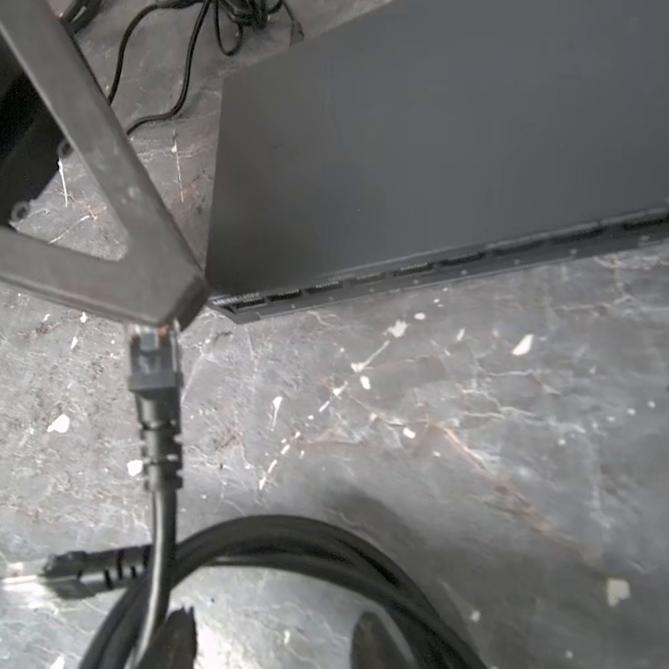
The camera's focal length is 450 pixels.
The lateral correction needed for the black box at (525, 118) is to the right.
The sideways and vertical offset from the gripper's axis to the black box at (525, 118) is 7 cm right and 9 cm up.
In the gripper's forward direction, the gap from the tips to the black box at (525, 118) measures 8 cm.
